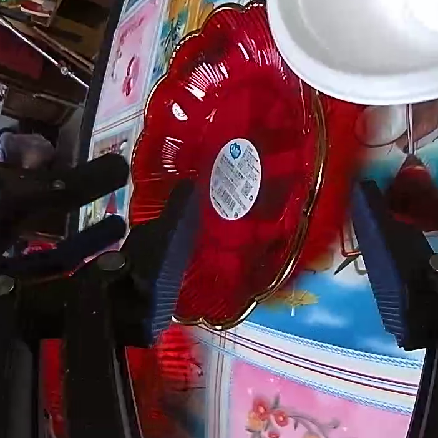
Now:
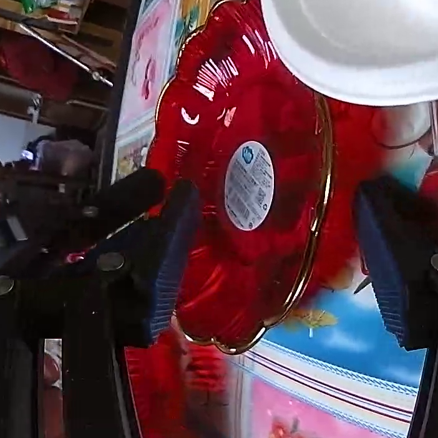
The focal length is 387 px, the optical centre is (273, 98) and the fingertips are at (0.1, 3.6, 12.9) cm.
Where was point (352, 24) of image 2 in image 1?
[347, 38]
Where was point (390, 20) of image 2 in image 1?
[380, 36]
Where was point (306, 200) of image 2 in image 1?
[292, 191]
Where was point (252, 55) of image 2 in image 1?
[244, 59]
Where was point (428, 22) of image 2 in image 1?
[415, 42]
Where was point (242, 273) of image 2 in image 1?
[226, 259]
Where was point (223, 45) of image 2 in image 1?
[218, 48]
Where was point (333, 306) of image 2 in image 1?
[314, 287]
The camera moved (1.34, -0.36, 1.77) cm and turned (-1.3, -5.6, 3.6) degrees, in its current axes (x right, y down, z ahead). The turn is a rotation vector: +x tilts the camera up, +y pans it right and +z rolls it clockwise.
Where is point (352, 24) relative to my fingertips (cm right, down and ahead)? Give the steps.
Same point in image 1: (347, 38)
Lens distortion: small
Without the rotation = (347, 38) rotated by (1.3, 5.6, -3.6) degrees = (383, 22)
Disparity in x = 383 − 352 = 31 px
Pixels from centre = 383 − 273 = 110 px
Depth = (focal length × move right − pixels from centre × move ahead) ÷ disparity = (387 × 1.34 − 110 × 1.77) ÷ 31 = (518.58 − 194.7) ÷ 31 = 323.88 ÷ 31 = 10.4 cm
Right of the camera = (x − centre x) × depth ÷ focal length = (352 − 273) × 10.4 ÷ 387 = 2.1 cm
Down from the camera = (y − centre y) × depth ÷ focal length = (24 − 98) × 10.4 ÷ 387 = -2.0 cm
From the fingertips = (right, down, depth) − fingertips = (2.1, -2.0, 10.4) − (0.1, 3.6, 12.9) = (2.0, -5.6, -2.5) cm
Is that point where the fingertips would close? no
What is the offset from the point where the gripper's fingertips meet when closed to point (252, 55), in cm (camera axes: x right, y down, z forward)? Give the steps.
Same point in image 1: (244, 59)
Lens distortion: small
Without the rotation = (244, 59) rotated by (1.3, 5.6, -3.6) degrees = (279, 51)
Disparity in x = 279 − 252 = 27 px
Pixels from centre = 279 − 273 = 6 px
Depth = (focal length × move right − pixels from centre × move ahead) ÷ disparity = (387 × 1.34 − 6 × 1.77) ÷ 27 = (518.58 − 10.62) ÷ 27 = 507.96 ÷ 27 = 18.8 cm
Right of the camera = (x − centre x) × depth ÷ focal length = (252 − 273) × 18.8 ÷ 387 = -1.0 cm
Down from the camera = (y − centre y) × depth ÷ focal length = (55 − 98) × 18.8 ÷ 387 = -2.1 cm
From the fingertips = (right, down, depth) − fingertips = (-1.0, -2.1, 18.8) − (0.1, 3.6, 12.9) = (-1.1, -5.7, 5.9) cm
Is that point where the fingertips would close? no
